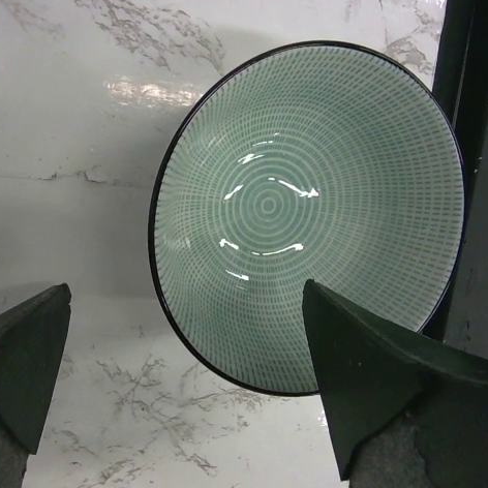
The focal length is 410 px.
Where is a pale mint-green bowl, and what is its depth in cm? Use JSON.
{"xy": [308, 214], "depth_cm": 17.2}
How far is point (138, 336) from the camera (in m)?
0.179
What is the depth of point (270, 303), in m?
0.168
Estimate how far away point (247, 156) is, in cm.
16.0
